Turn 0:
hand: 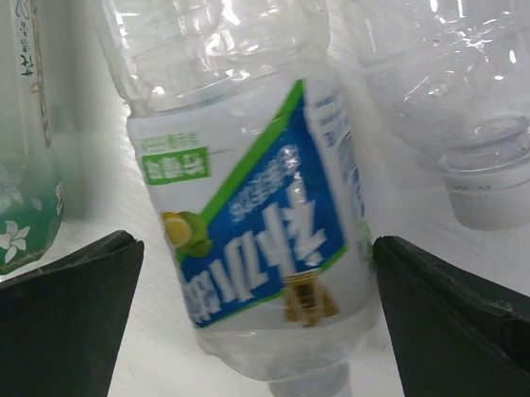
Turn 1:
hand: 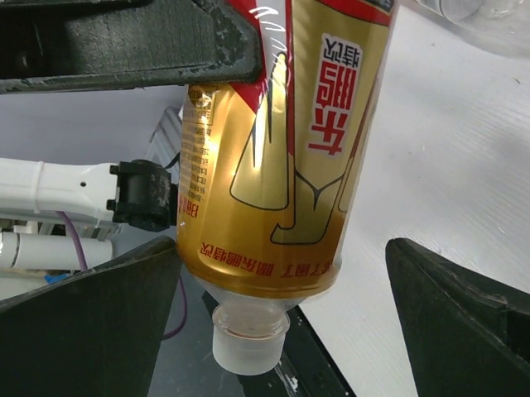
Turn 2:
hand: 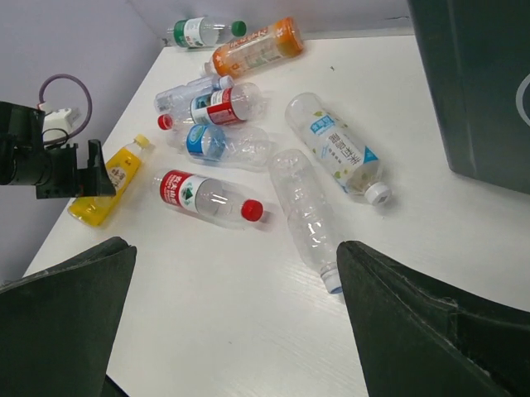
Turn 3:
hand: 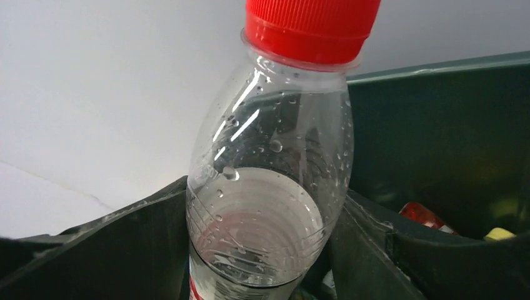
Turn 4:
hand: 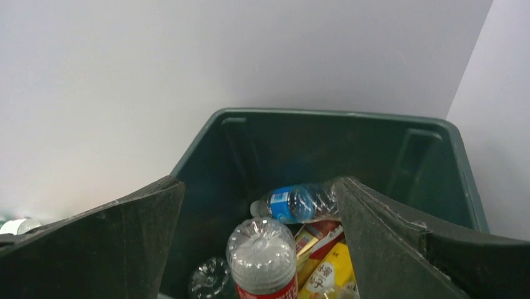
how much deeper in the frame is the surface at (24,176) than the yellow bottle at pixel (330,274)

18.6 centimeters

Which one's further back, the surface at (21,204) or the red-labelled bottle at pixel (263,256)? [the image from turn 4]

The surface at (21,204)

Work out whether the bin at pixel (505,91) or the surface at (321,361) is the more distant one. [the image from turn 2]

The surface at (321,361)

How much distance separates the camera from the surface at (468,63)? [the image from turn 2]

27.7 centimeters

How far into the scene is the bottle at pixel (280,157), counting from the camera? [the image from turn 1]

10.4 centimeters

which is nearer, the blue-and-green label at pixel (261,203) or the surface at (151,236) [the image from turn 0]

The blue-and-green label at pixel (261,203)

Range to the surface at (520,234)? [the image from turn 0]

17.6 centimeters

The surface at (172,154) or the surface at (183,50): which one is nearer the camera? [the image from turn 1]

The surface at (183,50)

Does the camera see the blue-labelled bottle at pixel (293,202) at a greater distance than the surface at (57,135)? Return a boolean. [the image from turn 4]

False

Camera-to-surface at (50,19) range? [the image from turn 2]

73.5 centimeters

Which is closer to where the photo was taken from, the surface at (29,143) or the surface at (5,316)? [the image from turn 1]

The surface at (5,316)

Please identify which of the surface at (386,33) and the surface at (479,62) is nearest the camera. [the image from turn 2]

The surface at (479,62)

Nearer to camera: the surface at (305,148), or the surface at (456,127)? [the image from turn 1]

The surface at (305,148)

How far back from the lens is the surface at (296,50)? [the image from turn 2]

67.6 centimeters

